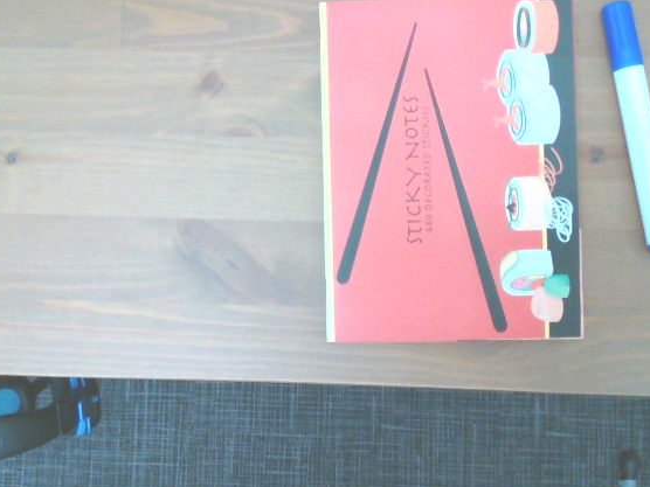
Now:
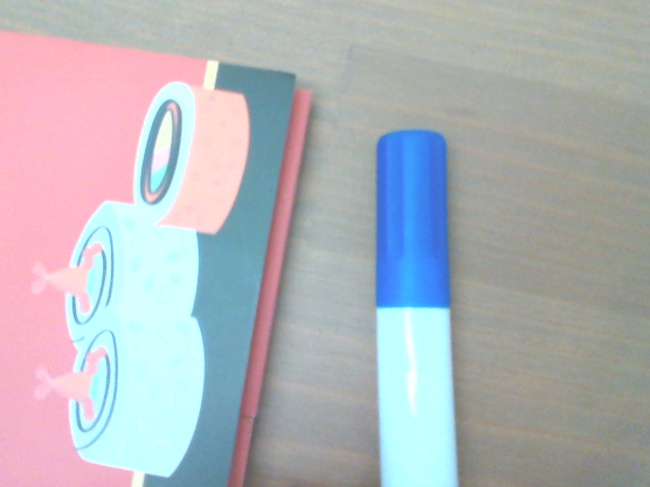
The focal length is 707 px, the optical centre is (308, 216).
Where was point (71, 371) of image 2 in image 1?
[506, 115]
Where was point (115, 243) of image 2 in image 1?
[512, 65]
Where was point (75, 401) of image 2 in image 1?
[510, 125]
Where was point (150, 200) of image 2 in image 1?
[523, 46]
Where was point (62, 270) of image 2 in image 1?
[494, 79]
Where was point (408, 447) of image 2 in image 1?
[640, 117]
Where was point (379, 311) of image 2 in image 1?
[615, 73]
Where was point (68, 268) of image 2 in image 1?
[496, 78]
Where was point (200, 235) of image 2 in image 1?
[546, 55]
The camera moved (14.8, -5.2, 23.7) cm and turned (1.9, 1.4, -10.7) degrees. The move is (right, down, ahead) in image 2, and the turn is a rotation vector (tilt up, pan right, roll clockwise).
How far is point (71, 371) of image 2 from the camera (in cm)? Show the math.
In image 1: (506, 115)
Lens distortion: small
Without the rotation = (506, 115) rotated by (-1.9, -1.4, 10.7) degrees = (500, 176)
Disparity in x = 500 - 71 = 429 px
Pixels from centre = 500 - 308 = 192 px
Depth = (focal length × move right - pixels from centre × move ahead) / disparity = (707 × 14.8 - 192 × 23.7) / 429 = (10463.6 - 4550.4) / 429 = 5913.2 / 429 = 13.8 cm
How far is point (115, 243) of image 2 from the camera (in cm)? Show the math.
In image 1: (512, 65)
Lens distortion: small
Without the rotation = (512, 65) rotated by (-1.9, -1.4, 10.7) degrees = (514, 128)
Disparity in x = 514 - 115 = 399 px
Pixels from centre = 514 - 308 = 206 px
Depth = (focal length × move right - pixels from centre × move ahead) / disparity = (707 × 14.8 - 206 × 23.7) / 399 = (10463.6 - 4882.2) / 399 = 5581.4 / 399 = 14.0 cm
